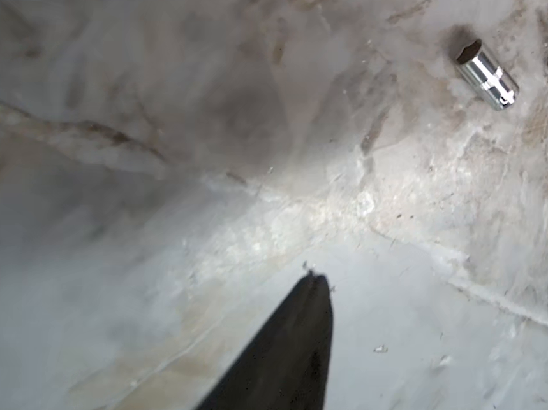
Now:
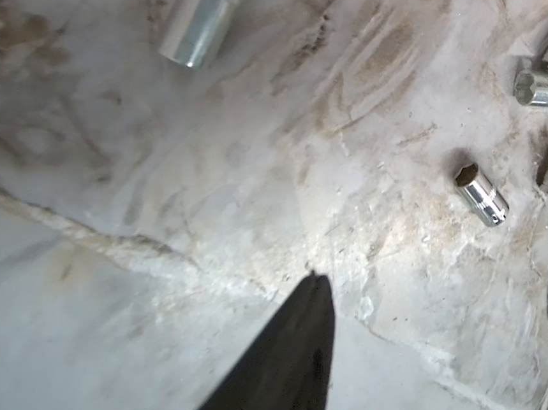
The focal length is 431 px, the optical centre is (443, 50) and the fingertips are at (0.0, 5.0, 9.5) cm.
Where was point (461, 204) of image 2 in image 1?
[465, 89]
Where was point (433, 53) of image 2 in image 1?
out of view
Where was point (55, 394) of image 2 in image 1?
[9, 302]
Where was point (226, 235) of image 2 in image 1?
[193, 122]
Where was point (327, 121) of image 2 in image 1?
out of view
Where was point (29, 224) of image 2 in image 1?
out of view
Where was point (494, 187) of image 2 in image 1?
[500, 68]
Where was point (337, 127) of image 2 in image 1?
out of view
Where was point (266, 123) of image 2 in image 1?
out of view
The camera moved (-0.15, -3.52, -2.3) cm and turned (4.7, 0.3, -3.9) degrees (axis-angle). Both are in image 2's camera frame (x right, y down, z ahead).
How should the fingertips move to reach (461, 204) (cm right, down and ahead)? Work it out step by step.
In image 1: (465, 89)
Lens distortion: small, but non-square pixels can throw off triangulation
Estimated depth ≈ 19.1 cm
Right of the camera ≈ 0.8 cm
Down from the camera ≈ 6.4 cm
From the fingertips = (right, down, depth) - fingertips = (0.8, 6.4, 19.1) - (0.0, 5.0, 9.5) = (0.8, 1.4, 9.6) cm
If I closed now, would that point be between the fingertips? no
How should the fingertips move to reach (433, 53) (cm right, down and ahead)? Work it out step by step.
In image 1: out of view, so can't triangulate
Estimated depth ≈ 18.0 cm
Right of the camera = (x - centre x) * depth / focal length = (433 - 443) * 18.0 / 431 = -0.4 cm
Down from the camera = (y - centre y) * depth / focal length = (53 - 50) * 18.0 / 431 = 0.1 cm
From the fingertips = (right, down, depth) - fingertips = (-0.4, 0.1, 18.0) - (0.0, 5.0, 9.5) = (-0.4, -4.9, 8.5) cm
If I closed now, would that point be between the fingertips? no
